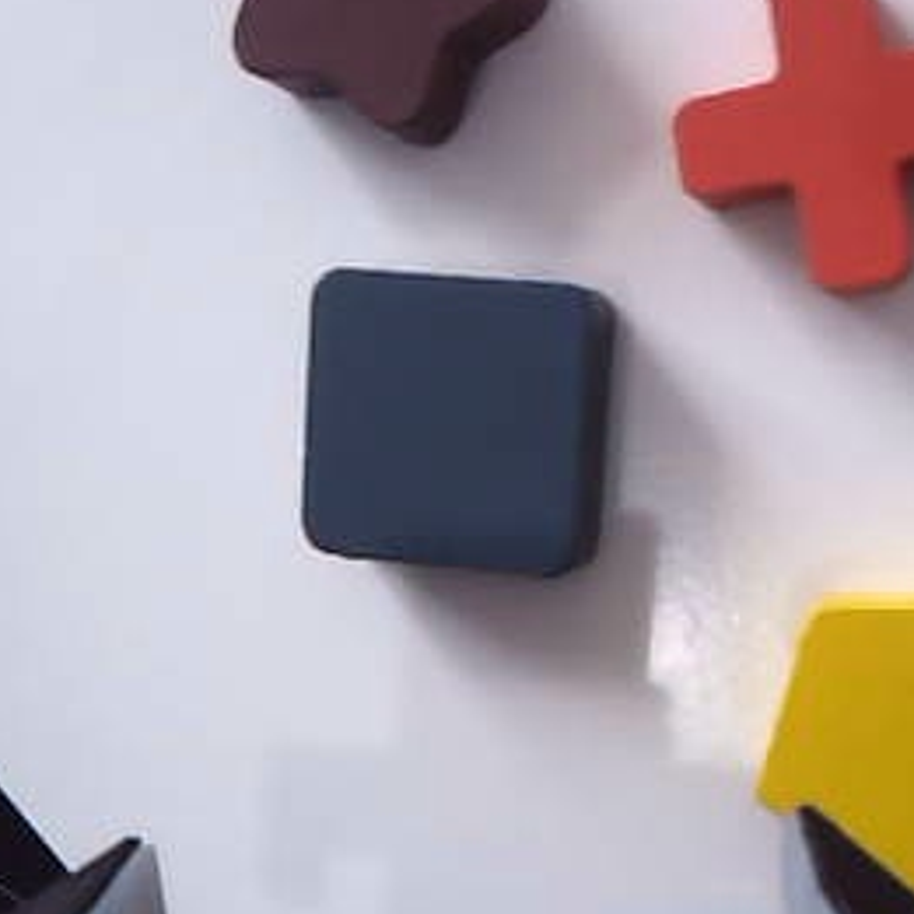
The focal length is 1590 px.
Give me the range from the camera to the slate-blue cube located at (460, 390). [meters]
It's roughly 0.186 m from the lens.

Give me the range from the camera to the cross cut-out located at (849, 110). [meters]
It's roughly 0.172 m from the lens.

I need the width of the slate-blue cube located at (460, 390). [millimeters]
Around 36 mm across.

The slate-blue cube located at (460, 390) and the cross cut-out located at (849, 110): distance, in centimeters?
It's about 5.3 cm.

